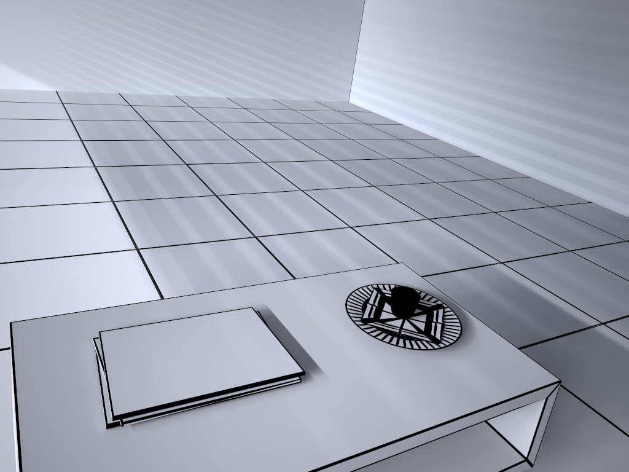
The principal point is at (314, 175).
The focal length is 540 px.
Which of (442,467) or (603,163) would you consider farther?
(603,163)

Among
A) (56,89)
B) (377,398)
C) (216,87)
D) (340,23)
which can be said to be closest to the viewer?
(377,398)

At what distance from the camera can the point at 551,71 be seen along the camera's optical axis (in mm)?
4600

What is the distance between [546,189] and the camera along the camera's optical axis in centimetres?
450

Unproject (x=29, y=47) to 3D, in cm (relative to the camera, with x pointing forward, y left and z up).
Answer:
(519, 273, 123)

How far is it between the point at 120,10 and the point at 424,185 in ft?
11.7

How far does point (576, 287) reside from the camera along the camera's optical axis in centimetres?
280

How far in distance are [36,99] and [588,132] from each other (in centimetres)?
480

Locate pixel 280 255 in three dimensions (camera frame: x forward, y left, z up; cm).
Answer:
(267, 17, -40)

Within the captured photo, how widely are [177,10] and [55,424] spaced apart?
5.31 meters

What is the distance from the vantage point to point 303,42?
660cm

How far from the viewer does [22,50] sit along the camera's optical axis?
5164 millimetres

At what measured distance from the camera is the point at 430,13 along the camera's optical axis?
5.82 m

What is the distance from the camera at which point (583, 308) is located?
8.51 ft

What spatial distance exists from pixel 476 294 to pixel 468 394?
1.37m

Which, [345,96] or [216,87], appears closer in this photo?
[216,87]

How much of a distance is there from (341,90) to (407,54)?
120cm

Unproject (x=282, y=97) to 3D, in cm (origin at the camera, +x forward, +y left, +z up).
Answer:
(671, 39, 97)

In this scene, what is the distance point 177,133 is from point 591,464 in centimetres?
373

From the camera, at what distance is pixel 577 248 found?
3326mm

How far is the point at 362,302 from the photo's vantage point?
5.12 ft

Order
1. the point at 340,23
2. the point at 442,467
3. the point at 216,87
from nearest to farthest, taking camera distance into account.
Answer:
the point at 442,467 < the point at 216,87 < the point at 340,23

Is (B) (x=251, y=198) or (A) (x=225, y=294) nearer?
(A) (x=225, y=294)
